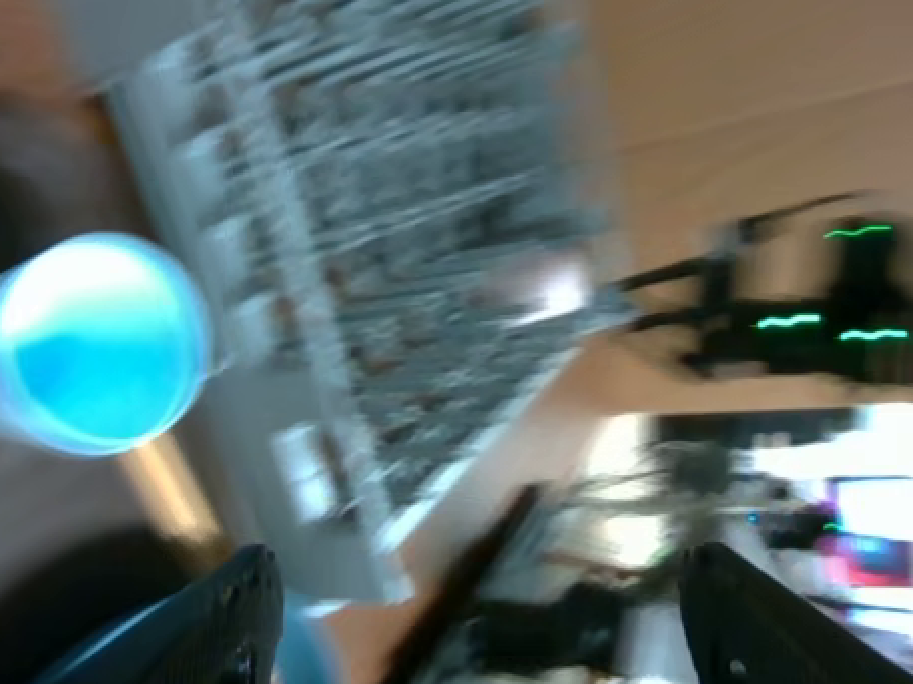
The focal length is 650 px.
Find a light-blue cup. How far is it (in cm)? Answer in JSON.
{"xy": [63, 358], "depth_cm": 27.1}
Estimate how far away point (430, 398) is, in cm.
53.6
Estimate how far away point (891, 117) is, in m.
0.756
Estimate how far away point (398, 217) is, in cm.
51.9
